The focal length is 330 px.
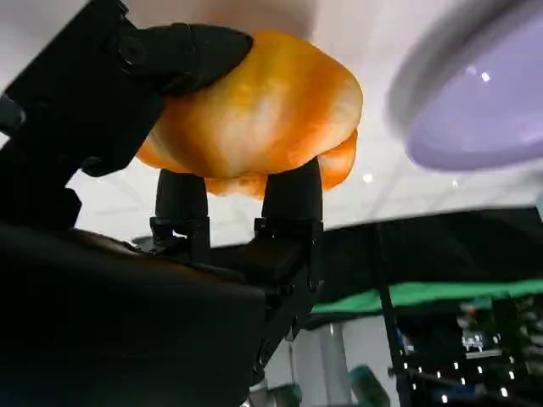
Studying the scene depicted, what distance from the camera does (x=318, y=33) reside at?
17.5 centimetres

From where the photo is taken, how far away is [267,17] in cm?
16.6

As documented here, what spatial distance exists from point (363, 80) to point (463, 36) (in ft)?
0.18

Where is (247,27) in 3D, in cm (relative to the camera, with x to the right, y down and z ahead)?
(-1.2, -9.1, 17.0)

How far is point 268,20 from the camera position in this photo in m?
0.17

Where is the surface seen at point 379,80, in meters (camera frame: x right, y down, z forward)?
(0.067, -0.075, 0.204)

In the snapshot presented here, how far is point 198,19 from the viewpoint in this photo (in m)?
0.17

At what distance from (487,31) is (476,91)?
0.155 ft

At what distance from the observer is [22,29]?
6.56 inches

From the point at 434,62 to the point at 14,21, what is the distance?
226mm

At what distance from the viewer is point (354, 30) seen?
174mm

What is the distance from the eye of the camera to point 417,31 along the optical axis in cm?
17.5

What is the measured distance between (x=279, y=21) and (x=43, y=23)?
11.7 centimetres

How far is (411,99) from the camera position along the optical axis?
0.721ft

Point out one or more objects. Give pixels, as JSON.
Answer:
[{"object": "bread", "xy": [264, 111]}, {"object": "plate", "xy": [484, 102]}]
